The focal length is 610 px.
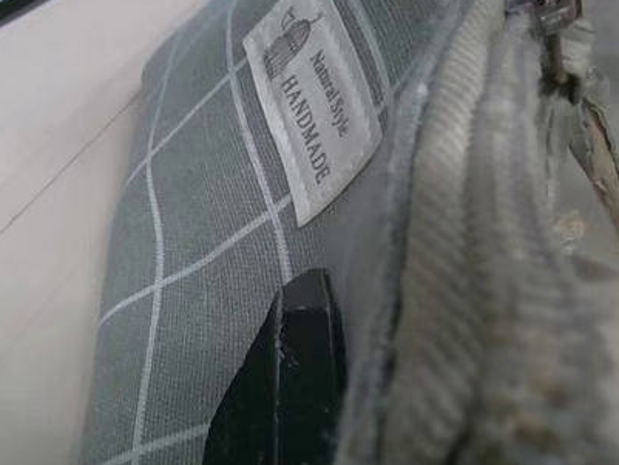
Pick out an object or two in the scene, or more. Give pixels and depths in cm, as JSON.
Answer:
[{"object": "small white label", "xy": [311, 88], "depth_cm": 12.5}]

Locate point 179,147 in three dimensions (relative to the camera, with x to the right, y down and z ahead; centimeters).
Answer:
(-3.4, -2.2, 15.9)

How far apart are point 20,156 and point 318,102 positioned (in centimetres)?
14.7

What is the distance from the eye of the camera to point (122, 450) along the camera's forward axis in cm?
12.2

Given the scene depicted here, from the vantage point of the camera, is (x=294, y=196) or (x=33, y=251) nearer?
(x=294, y=196)

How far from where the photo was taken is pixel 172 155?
16.1 cm

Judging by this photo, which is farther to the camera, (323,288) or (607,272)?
(607,272)

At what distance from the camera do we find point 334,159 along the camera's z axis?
117mm

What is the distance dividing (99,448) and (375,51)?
99 millimetres

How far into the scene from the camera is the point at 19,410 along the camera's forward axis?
14.5cm

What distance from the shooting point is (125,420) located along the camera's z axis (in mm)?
126

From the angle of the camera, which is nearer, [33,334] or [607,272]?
[607,272]

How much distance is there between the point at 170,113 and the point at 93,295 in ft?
0.181

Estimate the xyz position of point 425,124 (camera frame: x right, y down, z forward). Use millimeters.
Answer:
(14, -13, 73)

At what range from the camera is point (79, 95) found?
24.3 cm

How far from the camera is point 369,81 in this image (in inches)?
4.50

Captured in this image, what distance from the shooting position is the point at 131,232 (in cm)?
16.0

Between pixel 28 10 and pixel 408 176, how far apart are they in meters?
0.312
